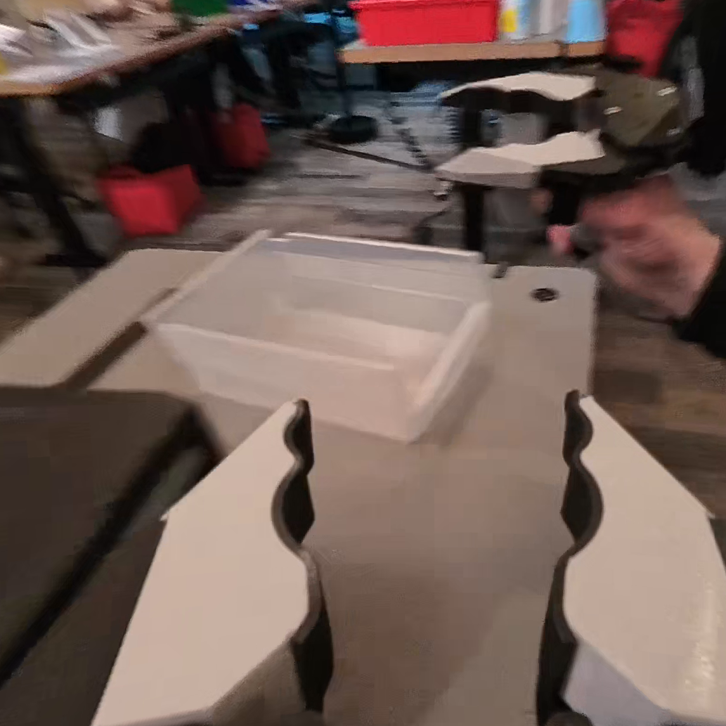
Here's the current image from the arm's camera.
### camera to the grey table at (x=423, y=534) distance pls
It's 40.8 cm away.

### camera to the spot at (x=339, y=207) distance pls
It's 296.7 cm away.

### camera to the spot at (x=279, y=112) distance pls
It's 455.5 cm away.

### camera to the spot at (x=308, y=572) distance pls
It's 7.7 cm away.

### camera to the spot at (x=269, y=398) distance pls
It's 56.1 cm away.

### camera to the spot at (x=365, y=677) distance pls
It's 32.2 cm away.

